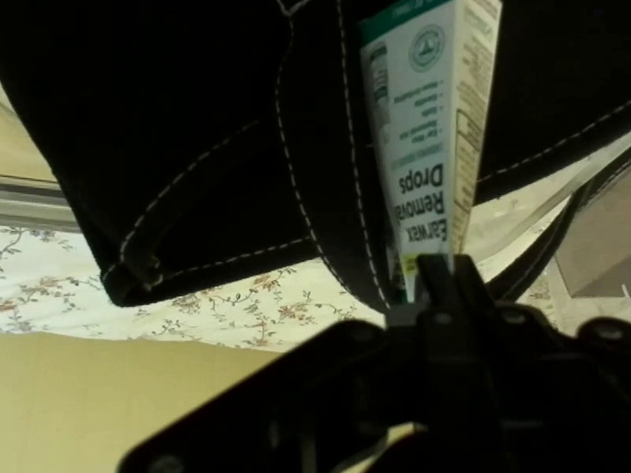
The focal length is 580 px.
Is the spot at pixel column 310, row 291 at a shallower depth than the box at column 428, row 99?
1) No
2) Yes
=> 1) No
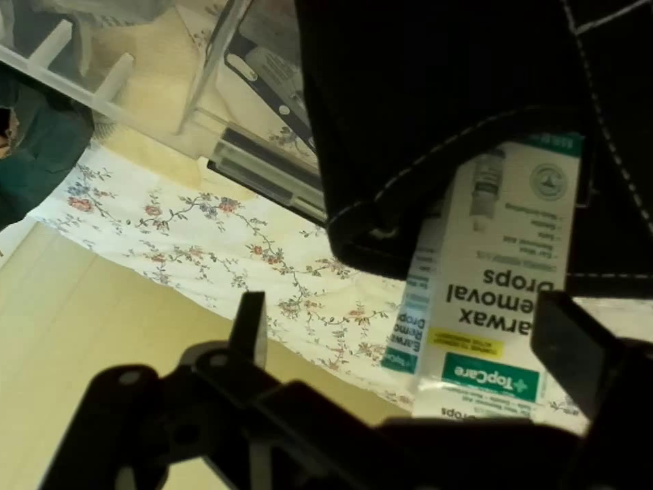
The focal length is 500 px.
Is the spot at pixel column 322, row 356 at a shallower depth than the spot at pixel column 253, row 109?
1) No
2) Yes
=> 1) No
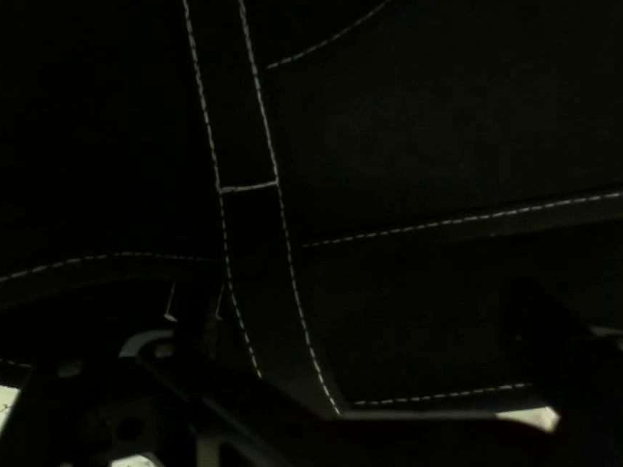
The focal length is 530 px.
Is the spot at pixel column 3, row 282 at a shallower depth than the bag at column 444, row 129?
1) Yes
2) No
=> 1) Yes
